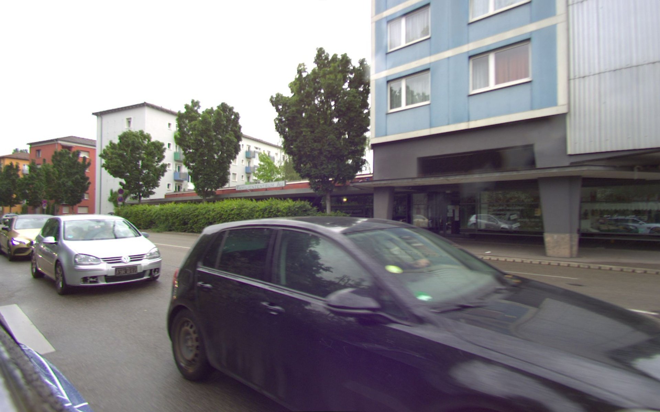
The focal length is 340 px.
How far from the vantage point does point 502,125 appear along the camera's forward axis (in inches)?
493

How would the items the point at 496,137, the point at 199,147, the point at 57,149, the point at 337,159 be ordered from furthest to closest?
the point at 57,149 → the point at 199,147 → the point at 337,159 → the point at 496,137

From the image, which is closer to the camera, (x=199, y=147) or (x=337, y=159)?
(x=337, y=159)

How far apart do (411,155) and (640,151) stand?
739 centimetres

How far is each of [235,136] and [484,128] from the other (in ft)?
71.6

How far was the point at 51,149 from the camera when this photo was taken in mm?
66053

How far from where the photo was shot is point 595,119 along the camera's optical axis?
35.2 ft

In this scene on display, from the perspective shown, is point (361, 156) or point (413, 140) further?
point (361, 156)

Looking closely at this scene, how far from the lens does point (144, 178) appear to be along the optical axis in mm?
36023

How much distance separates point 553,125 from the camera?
11.5 meters

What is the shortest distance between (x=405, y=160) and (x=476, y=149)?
308 cm

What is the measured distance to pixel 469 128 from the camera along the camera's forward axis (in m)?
13.1

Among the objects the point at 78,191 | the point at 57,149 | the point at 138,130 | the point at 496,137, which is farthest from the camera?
the point at 57,149

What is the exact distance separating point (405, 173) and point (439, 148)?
19.3 ft

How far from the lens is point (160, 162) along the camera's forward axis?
124 feet

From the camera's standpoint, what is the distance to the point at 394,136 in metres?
15.3

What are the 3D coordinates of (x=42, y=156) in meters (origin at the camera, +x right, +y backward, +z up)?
(-55.11, -67.03, 9.29)

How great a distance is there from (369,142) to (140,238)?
11.0 metres

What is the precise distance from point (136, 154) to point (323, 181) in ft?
84.5

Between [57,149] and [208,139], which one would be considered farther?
[57,149]

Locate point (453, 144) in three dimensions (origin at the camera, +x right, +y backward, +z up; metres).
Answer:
(5.16, -13.77, 2.38)

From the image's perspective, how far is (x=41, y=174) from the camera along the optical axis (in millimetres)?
60589

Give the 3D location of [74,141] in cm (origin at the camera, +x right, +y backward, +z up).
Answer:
(-5114, -7002, 1250)
